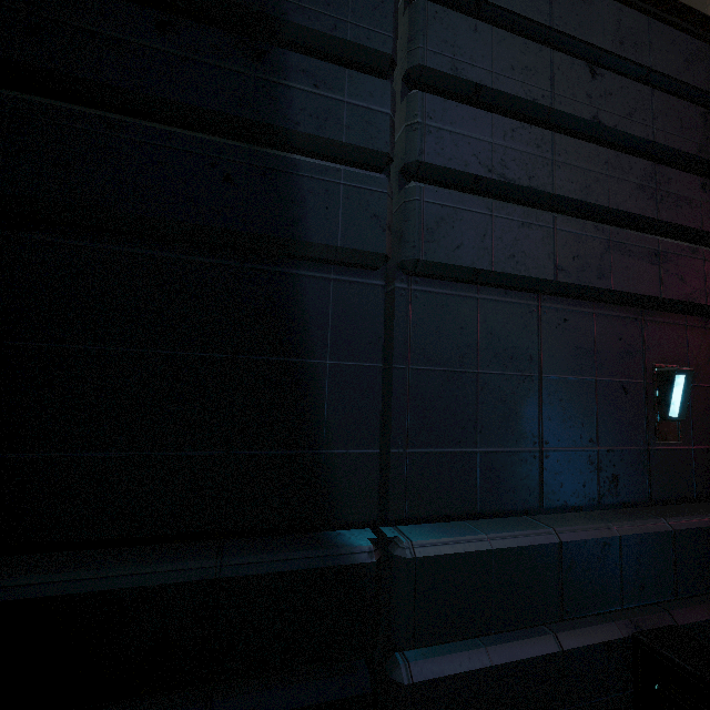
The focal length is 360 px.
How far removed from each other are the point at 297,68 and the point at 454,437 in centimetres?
348

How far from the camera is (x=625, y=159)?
400 cm

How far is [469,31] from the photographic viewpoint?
11.5ft

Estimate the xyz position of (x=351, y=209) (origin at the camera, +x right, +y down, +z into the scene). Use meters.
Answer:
(-0.03, -1.23, 2.98)

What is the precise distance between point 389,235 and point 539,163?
1887mm

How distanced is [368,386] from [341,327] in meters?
0.57

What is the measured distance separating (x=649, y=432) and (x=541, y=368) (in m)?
1.64

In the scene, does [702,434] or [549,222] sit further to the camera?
[702,434]

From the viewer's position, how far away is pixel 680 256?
4.14 metres

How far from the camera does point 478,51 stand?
352 centimetres

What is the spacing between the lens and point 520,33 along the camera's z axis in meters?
3.84

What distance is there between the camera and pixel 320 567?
267 centimetres

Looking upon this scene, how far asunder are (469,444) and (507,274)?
1.66 m

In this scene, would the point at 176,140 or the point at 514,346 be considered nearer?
the point at 176,140

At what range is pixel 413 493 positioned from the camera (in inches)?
124

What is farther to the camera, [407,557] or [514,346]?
[514,346]

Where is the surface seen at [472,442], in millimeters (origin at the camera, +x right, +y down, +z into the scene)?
(1114, 829, 3379)

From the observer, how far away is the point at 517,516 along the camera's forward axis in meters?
3.70

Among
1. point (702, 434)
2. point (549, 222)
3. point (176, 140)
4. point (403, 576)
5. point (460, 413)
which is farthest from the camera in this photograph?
point (702, 434)

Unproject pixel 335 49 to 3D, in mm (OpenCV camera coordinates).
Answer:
(-172, -2701, 3137)

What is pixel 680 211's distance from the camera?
4.21 meters

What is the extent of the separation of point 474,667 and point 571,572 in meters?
1.23

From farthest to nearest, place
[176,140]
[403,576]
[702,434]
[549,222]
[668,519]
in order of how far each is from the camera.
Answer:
[702,434]
[668,519]
[549,222]
[403,576]
[176,140]
